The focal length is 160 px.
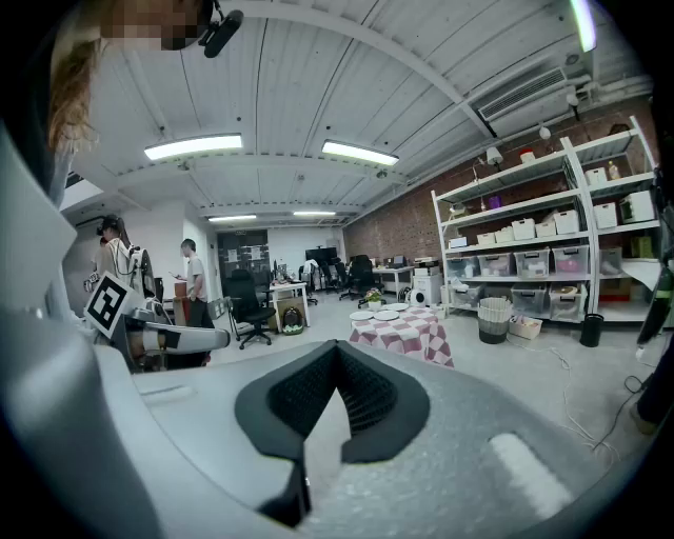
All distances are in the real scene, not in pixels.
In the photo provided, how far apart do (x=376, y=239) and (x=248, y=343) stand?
4090mm

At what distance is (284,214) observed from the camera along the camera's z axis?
189.31 inches

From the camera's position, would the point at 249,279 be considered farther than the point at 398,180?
No

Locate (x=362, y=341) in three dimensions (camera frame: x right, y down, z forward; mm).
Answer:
(127, 387, 751)

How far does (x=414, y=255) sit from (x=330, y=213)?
2.553 m

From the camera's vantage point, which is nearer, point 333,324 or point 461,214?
point 461,214

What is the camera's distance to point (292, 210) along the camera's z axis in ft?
13.825

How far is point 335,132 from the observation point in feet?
6.145

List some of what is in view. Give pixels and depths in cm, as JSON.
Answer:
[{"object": "desks", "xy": [289, 286], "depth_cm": 248.6}, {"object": "table", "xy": [405, 331], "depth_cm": 66.7}]

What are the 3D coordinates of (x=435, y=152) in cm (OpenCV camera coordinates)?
(182.0, -209.6, 233.2)

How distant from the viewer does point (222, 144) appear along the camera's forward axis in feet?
4.230

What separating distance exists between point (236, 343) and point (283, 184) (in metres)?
3.160

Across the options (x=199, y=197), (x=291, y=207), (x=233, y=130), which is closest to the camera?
(x=233, y=130)

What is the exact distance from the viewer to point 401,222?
3.689 metres

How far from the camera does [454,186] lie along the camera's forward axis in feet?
7.727

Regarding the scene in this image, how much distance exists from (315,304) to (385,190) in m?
3.642

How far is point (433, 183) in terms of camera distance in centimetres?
274.1

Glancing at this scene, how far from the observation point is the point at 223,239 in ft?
15.041
